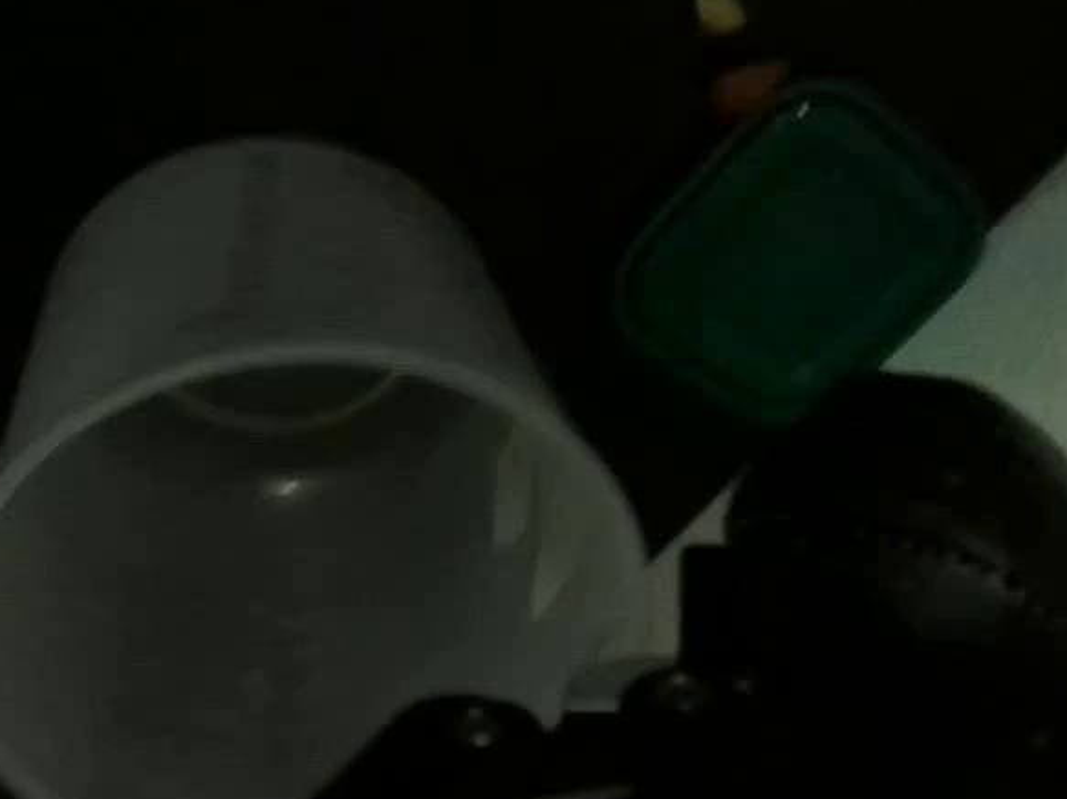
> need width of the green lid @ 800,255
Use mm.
Approximately 90mm
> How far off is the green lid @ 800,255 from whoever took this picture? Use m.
Approximately 0.370m
